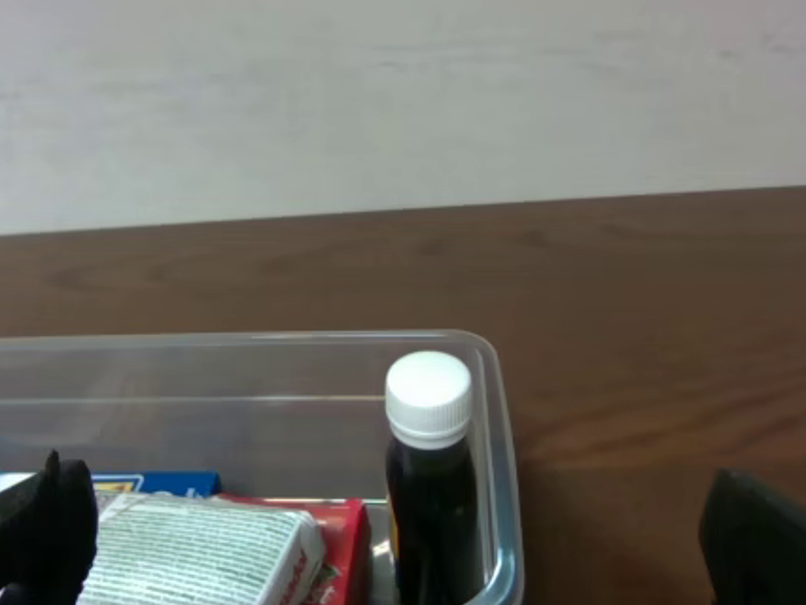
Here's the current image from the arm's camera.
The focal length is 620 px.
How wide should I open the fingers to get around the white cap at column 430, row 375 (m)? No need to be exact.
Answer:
~0.03m
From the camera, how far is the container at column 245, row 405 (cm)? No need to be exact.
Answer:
~28cm
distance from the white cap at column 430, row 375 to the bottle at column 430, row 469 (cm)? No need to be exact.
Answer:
~3cm
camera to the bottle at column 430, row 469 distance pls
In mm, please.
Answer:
~199mm
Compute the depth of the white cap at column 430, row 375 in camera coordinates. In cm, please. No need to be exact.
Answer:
~20cm
